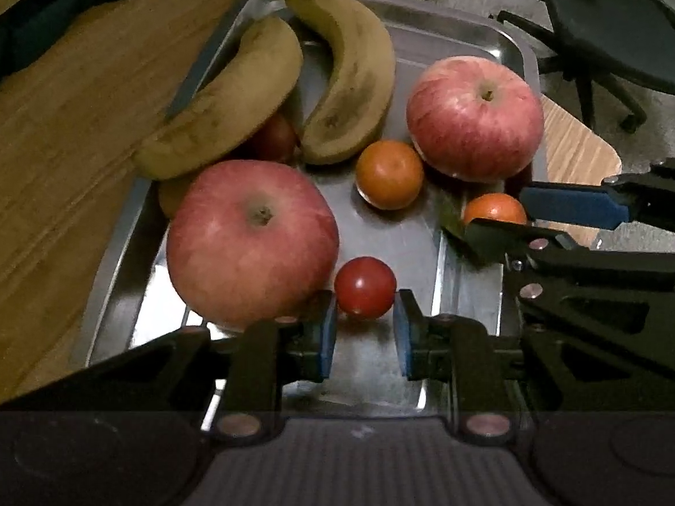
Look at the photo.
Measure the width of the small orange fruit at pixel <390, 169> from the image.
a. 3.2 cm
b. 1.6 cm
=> a
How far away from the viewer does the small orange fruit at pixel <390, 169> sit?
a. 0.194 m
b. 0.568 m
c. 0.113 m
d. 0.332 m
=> a
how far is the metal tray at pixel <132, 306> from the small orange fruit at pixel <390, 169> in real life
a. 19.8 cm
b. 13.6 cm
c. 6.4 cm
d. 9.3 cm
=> b
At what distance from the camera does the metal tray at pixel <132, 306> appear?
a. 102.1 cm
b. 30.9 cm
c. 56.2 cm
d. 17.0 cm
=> d
